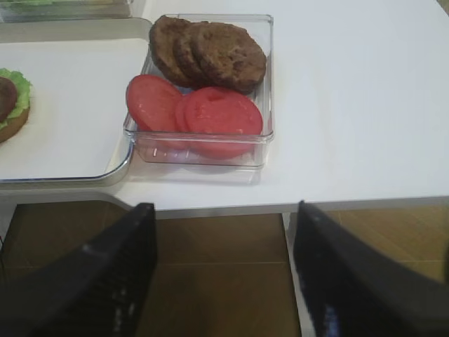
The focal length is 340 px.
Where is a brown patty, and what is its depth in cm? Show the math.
Location: (231, 59)
Endpoints: (203, 25), (255, 87)
Span in pixels = sqrt((255 - 203)^2 + (87 - 25)^2) = 81 px
Real span ≈ 8.5 cm
Depth = focal length * real span / span in pixels = 340 * 8.5 / 81 = 35.7 cm
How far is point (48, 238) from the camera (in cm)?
116.2
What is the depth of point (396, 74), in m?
0.414
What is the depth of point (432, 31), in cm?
46.6
